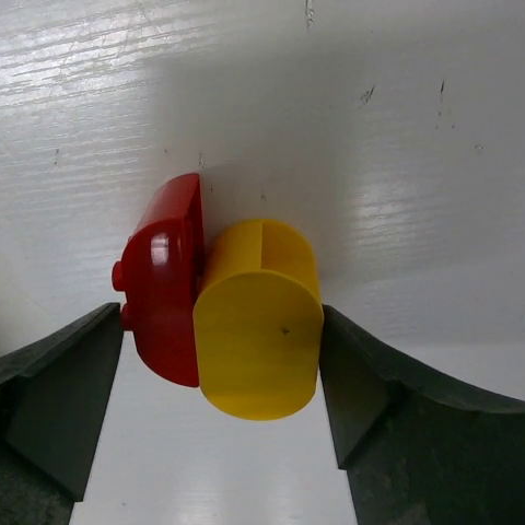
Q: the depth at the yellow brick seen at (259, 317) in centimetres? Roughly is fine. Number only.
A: 12
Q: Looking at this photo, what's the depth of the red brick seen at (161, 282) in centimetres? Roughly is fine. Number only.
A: 12
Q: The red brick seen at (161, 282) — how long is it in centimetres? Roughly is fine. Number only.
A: 6
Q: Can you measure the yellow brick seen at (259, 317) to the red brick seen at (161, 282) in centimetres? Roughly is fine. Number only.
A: 3
